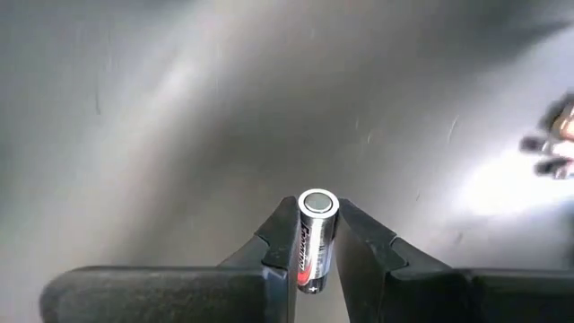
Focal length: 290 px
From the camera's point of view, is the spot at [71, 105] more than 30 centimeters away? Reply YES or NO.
NO
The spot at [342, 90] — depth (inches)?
8.5
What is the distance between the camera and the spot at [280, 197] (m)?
0.217
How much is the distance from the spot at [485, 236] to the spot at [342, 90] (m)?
0.201
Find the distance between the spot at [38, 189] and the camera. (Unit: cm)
17.8
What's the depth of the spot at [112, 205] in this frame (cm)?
19.0
